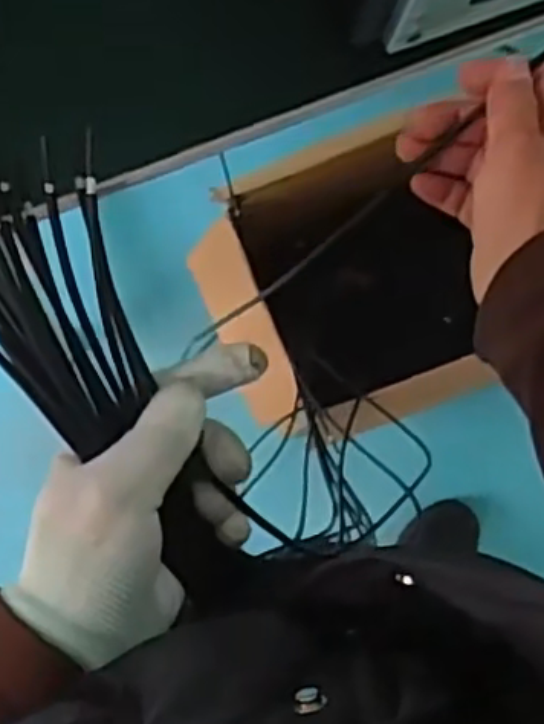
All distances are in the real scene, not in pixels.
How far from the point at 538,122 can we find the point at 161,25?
333mm

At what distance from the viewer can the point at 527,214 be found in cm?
42.1

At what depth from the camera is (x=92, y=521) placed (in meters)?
0.329

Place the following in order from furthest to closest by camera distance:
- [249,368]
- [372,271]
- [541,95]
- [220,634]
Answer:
1. [372,271]
2. [541,95]
3. [249,368]
4. [220,634]

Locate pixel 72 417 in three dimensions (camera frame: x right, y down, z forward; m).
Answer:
(-0.076, 0.021, 0.352)

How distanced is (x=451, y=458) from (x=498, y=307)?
1.132ft

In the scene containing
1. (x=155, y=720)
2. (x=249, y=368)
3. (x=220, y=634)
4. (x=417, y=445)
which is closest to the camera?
(x=155, y=720)

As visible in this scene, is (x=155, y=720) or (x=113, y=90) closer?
(x=155, y=720)

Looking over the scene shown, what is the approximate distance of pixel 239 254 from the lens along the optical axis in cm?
103.9

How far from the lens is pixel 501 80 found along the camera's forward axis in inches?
17.93

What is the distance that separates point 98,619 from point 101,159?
0.450m

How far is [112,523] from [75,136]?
447 millimetres

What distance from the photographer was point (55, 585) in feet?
1.063

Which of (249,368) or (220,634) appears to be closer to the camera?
(220,634)

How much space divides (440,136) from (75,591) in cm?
29.2

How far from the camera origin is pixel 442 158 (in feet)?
1.624

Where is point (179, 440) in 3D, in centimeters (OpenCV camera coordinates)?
(-3.5, 3.0, 35.5)

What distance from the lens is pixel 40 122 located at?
0.687 m

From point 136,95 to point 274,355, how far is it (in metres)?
0.350

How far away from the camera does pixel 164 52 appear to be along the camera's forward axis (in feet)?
2.284

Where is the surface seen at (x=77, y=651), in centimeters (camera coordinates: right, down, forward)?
(-7.0, 10.4, 32.4)

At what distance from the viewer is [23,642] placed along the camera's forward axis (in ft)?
1.053
